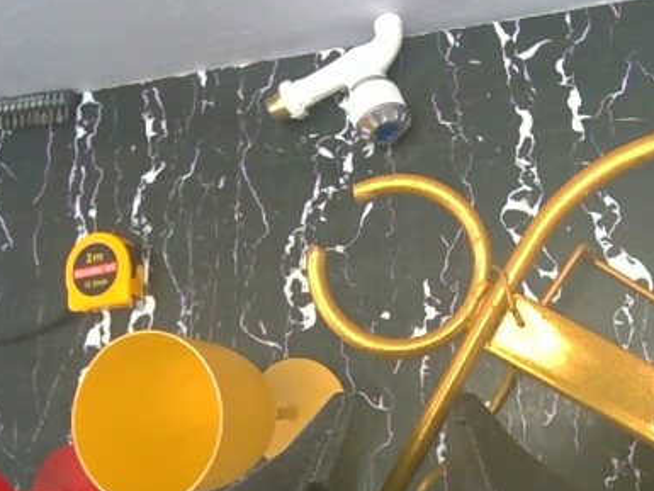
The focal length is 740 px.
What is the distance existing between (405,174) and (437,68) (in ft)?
0.251

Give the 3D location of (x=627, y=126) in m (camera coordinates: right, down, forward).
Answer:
(0.190, -0.075, 0.453)

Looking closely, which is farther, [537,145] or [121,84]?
[121,84]

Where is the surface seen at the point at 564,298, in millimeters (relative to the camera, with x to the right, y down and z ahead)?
(149, 33, 447)

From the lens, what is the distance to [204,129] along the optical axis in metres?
0.578

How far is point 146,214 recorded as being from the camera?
0.582m

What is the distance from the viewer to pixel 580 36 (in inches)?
18.82

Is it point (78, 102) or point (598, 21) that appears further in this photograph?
point (78, 102)

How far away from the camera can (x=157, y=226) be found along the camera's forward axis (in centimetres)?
57.6

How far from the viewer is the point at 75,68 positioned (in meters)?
0.601

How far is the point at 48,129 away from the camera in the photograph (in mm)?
637

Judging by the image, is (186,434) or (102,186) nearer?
(186,434)

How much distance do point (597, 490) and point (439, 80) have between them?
288 millimetres

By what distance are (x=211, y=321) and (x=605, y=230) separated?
281 millimetres

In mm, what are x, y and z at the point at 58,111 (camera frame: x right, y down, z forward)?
(-213, -106, 632)

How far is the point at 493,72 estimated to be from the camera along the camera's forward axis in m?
0.496

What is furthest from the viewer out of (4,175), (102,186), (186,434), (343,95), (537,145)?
(4,175)

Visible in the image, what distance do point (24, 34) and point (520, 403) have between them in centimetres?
42.5

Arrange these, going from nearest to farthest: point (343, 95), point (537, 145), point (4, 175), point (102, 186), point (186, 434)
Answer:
point (186, 434), point (537, 145), point (343, 95), point (102, 186), point (4, 175)

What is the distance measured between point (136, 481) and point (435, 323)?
0.208 meters

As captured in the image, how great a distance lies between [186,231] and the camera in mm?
565

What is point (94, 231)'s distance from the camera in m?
0.598

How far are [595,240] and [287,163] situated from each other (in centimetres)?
22.3
